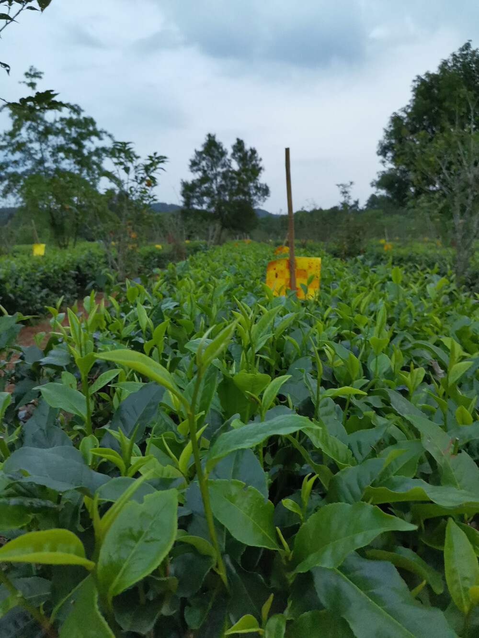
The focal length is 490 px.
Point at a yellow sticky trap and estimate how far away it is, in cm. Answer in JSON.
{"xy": [301, 273], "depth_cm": 236.4}
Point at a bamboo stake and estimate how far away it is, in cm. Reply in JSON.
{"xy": [290, 224], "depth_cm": 224.9}
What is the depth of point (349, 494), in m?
0.831
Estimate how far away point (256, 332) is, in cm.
115.0
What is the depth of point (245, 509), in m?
0.786
